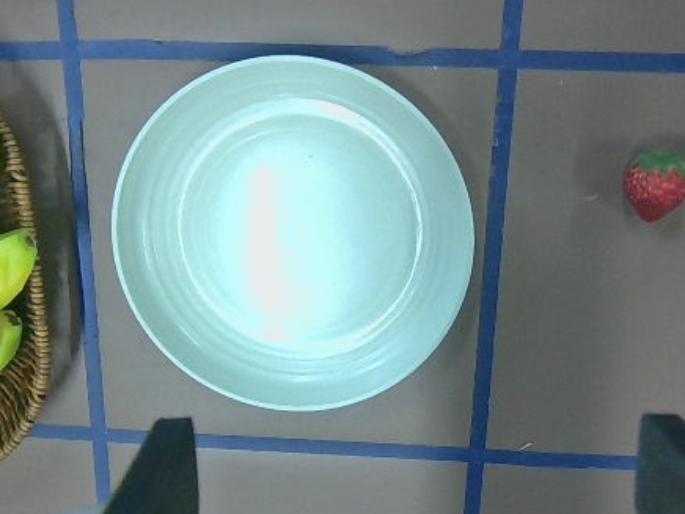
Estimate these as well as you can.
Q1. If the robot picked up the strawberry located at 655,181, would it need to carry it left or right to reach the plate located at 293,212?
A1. left

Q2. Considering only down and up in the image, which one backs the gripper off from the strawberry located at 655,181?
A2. down

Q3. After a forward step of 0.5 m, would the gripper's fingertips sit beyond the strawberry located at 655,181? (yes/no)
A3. yes

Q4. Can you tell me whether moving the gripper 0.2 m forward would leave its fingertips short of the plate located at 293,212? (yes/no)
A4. yes

